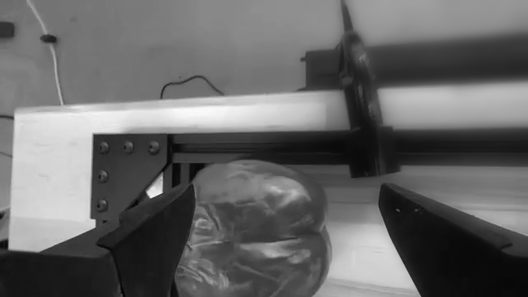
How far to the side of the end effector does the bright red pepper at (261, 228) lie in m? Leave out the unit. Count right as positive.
-0.012

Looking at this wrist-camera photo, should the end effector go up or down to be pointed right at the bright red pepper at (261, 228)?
down

